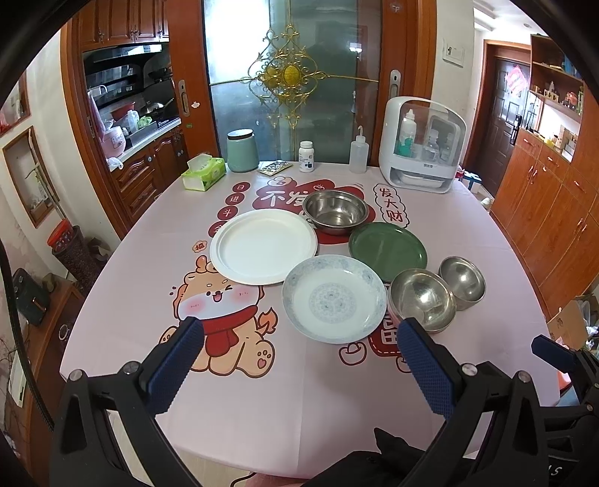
How far does the tissue pack at (204, 174) lie from the point of view of this shot? Report lengths in mm. Just the number.
652
Estimate the distance from the camera to the pill bottle at (306, 155). Report lengths in mm. Just the number.
698
Give me the depth of the white storage case at (420, 145). Report lengths in mm. Just the number.
585
Give me the direct distance from the white storage case at (420, 145) to the spot at (378, 411). Report lengths in mm. Just the number.
705
Please compute the straight-line distance between the pill bottle at (306, 155) and the tissue pack at (204, 174). Report lengths in mm. Just the number.
331
how far away is the pink printed tablecloth at (158, 240) from the green canister at (241, 150)
Report lengths in mm. Just the number.
399
Please compare the green plate at (388, 246) and the squeeze bottle at (358, 154) and say which is nearer to the camera.
green plate
Depth estimate for the pink printed tablecloth at (158, 240), please. Report lengths in mm. Just the number.
522
